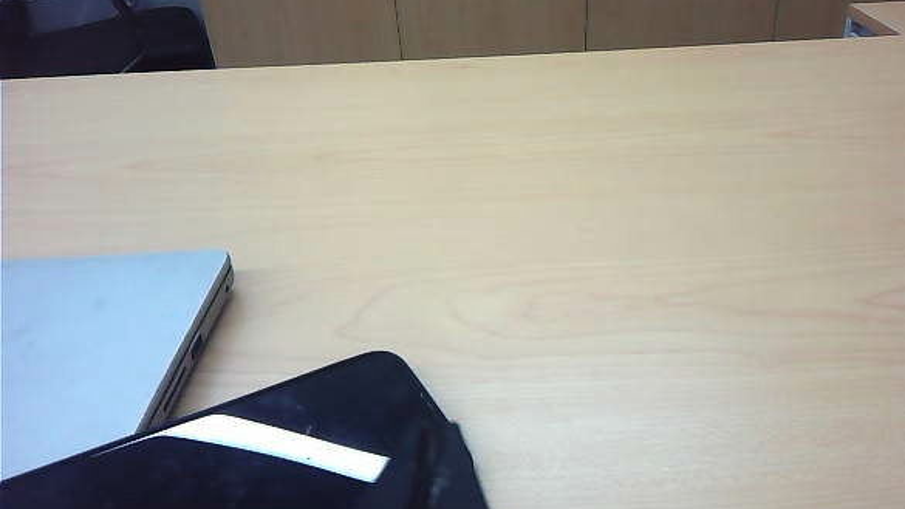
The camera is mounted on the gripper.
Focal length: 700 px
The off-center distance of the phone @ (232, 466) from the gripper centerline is 0.091 meters left.
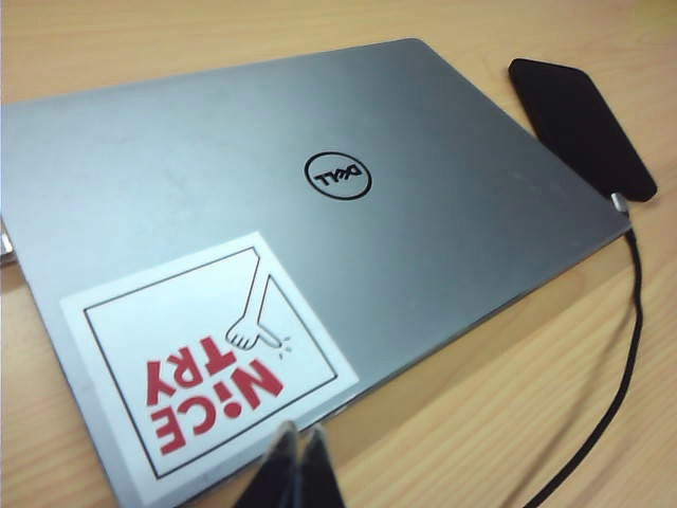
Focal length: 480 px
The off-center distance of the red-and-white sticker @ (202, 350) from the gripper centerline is 0.051 meters left.
